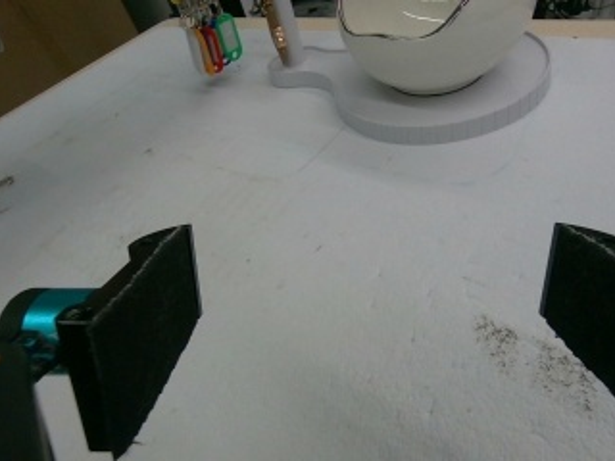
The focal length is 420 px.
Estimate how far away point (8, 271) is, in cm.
30.3
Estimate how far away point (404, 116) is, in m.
0.30
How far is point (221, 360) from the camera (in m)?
0.21
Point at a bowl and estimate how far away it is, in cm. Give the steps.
Pixel: (427, 45)
Edges: (346, 48), (512, 48)
Size in pixels = 512 − 346 = 166 px
Physical size ≈ 11.0 cm
Distance from the camera = focal length × physical size / size in pixels = 420 × 11.0 / 166 = 27.8 cm
